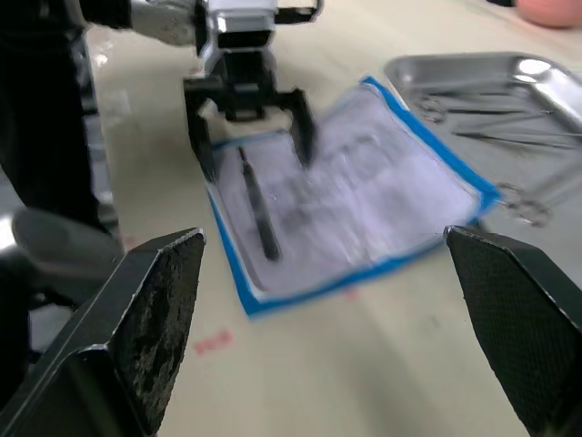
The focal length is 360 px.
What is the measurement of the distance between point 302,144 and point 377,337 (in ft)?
0.546

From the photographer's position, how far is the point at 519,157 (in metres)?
0.353

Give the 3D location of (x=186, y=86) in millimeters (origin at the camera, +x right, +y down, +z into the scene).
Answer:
(-85, -106, 290)

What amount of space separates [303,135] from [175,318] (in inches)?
9.87

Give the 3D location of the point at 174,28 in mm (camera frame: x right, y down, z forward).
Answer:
(-107, -171, 323)

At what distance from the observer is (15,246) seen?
1.052ft

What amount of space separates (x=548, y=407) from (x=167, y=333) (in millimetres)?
72

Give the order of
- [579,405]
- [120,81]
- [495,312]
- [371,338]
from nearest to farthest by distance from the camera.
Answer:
1. [579,405]
2. [495,312]
3. [371,338]
4. [120,81]

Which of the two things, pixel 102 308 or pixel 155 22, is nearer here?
pixel 102 308

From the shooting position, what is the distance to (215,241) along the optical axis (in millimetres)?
273

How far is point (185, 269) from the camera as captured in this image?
0.277 feet

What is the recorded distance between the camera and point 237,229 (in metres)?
0.281

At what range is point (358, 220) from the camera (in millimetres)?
284

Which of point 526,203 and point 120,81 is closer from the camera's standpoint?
point 526,203

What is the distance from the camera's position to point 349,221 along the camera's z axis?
0.284 meters

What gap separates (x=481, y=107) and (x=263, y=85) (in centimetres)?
26.0

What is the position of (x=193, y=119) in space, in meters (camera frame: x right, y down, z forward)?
(-0.080, -0.079, 0.293)

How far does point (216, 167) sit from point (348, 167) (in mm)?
118

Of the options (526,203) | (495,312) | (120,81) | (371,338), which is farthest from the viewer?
(120,81)

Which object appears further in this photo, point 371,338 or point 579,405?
point 371,338

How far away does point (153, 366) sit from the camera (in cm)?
6.5

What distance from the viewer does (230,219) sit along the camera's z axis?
28.7 cm

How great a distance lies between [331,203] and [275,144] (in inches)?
3.47
